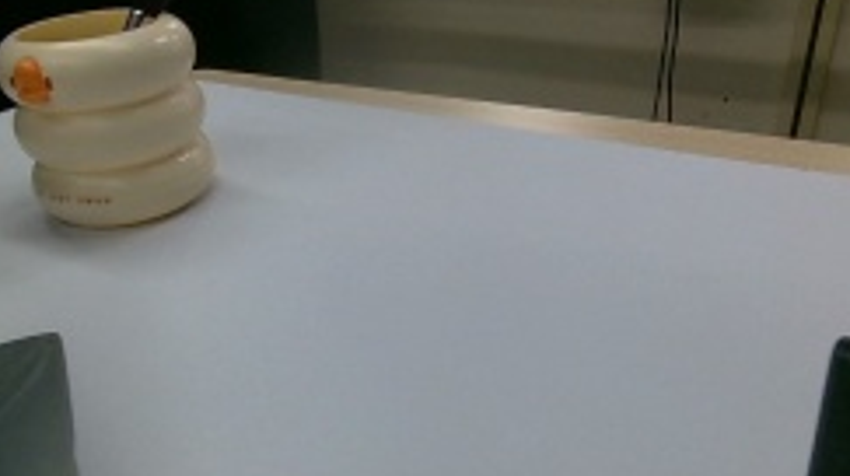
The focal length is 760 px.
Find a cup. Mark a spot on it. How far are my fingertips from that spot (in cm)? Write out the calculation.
Where the fingertips would meet: pixel (430, 355), depth ≈ 11.2 cm
Cup: pixel (106, 117), depth ≈ 37.8 cm
Ahead = object depth − fingertip depth = 37.8 − 11.2 = 26.6 cm
Right of the fingertips ≈ -14.0 cm
Down from the fingertips ≈ -10.3 cm
Total distance = √(ahead² + right² + down²) = √(26.6² + (-14.0)² + (-10.3)²) = 31.8 cm
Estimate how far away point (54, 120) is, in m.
0.378
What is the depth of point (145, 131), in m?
0.388
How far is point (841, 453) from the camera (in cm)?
8.4
